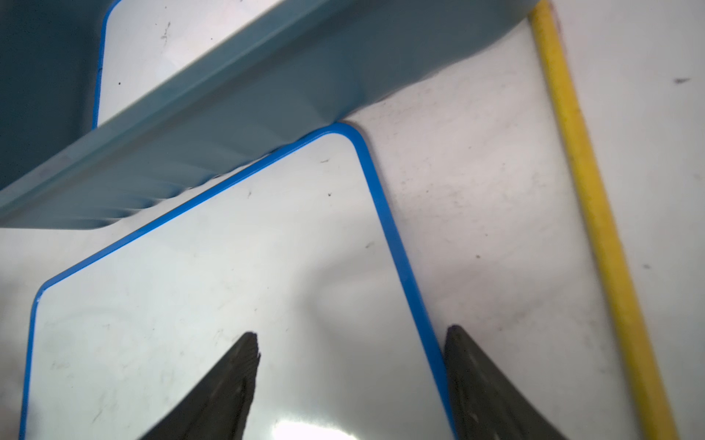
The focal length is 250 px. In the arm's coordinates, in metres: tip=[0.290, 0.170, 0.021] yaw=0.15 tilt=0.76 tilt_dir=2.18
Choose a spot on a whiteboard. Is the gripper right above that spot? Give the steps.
Whiteboard: pixel (277, 257)
Where the gripper would land: (361, 340)
Gap right in the picture ~ -0.046 m
Gap up in the picture ~ 0.035 m
Picture right, in the arm's axes = (cos(yaw), sin(yaw)) = (cos(0.15), sin(0.15)) = (0.989, 0.149)
Picture up, in the arm's axes = (-sin(yaw), cos(yaw)) = (-0.149, 0.989)
Move = gap right * picture right + gap up * picture up = -0.046 * (0.989, 0.149) + 0.035 * (-0.149, 0.989) = (-0.051, 0.028) m
New position = tip + move = (0.290, 0.170) + (-0.051, 0.028) = (0.239, 0.198) m
Length of the move = sqrt((-0.051)**2 + 0.028**2) = 0.058 m
Lined up (within 0.02 m)? 0.058 >= 0.02, so no
